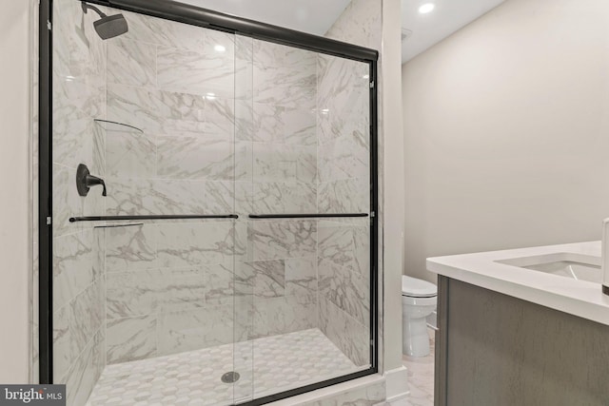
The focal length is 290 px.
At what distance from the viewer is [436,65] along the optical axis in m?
2.63

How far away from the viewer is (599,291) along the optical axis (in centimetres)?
68

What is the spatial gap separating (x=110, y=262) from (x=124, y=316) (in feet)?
1.19

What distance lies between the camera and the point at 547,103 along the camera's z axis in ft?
6.06

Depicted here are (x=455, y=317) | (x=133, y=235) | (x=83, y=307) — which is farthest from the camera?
(x=133, y=235)

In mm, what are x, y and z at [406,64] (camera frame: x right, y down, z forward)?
(1059, -1439, 2986)

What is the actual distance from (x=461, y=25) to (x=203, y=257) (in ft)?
9.03

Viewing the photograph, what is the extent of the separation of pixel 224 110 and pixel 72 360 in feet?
5.56

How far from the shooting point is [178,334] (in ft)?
6.59

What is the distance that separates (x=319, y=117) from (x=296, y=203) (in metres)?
0.67

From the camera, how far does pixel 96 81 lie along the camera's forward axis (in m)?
1.71

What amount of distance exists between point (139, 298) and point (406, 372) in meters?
1.76

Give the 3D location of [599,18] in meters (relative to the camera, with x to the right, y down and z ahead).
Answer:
(1.64, -1.03, 1.61)

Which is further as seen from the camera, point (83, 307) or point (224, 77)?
point (224, 77)

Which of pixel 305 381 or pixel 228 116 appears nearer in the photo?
pixel 305 381

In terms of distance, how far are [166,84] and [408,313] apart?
2.36m

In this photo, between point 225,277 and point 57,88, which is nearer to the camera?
point 57,88

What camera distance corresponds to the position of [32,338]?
0.98m

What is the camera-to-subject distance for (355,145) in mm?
1903

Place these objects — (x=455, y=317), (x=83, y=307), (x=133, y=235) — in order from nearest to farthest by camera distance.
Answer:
(x=455, y=317) → (x=83, y=307) → (x=133, y=235)

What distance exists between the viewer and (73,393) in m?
1.28

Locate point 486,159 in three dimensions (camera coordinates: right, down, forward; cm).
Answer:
(140, -34, 221)

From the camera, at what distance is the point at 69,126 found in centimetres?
129
